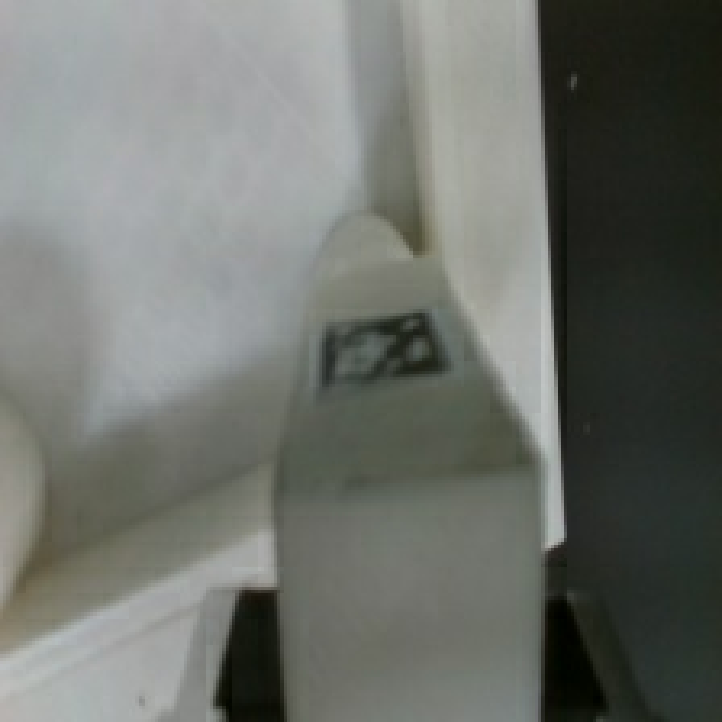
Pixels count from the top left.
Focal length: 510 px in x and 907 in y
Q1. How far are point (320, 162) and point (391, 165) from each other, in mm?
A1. Roughly 20 mm.

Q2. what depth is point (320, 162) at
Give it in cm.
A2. About 14.5 cm.

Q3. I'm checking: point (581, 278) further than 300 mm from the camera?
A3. No

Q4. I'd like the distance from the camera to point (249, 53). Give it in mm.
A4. Looks like 138 mm.

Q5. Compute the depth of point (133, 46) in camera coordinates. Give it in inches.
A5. Estimated at 5.3 in.

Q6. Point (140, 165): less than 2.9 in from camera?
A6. No

